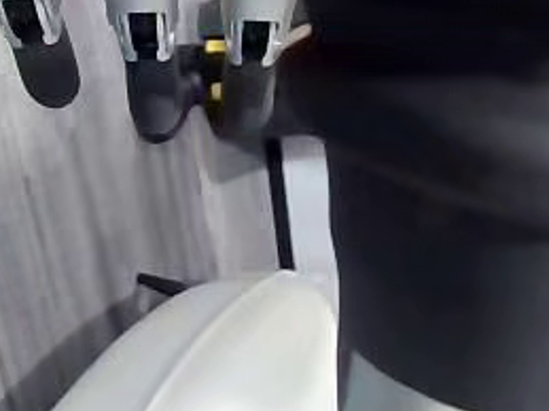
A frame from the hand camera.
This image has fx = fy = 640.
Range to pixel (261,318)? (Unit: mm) 764 mm.
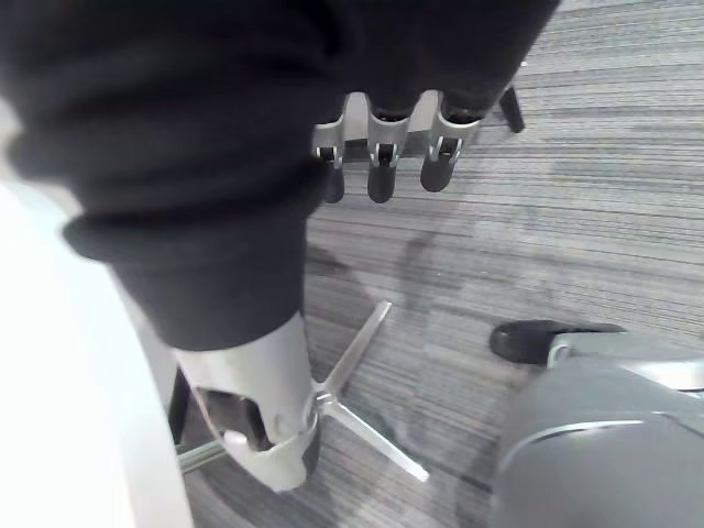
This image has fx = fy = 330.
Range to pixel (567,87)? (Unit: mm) 549 mm.
